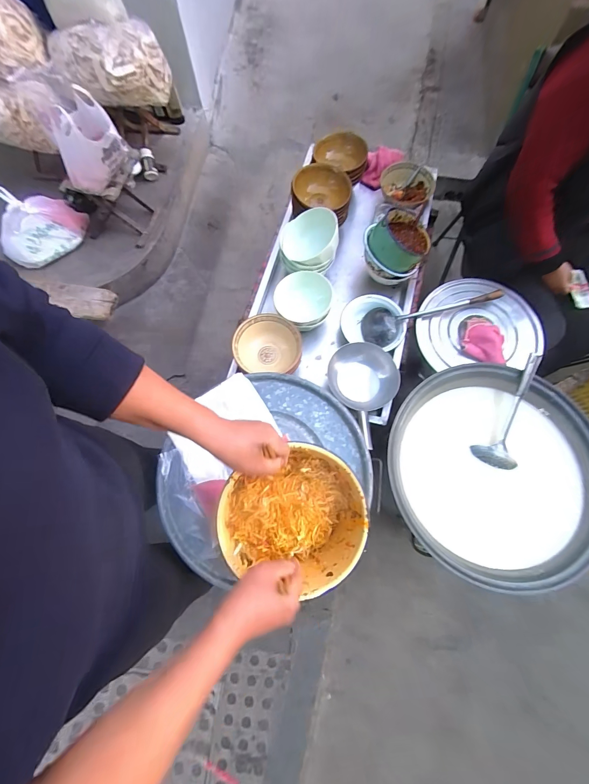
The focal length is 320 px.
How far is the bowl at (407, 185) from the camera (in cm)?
116.3
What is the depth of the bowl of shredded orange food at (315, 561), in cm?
56.1
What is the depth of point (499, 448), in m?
0.799
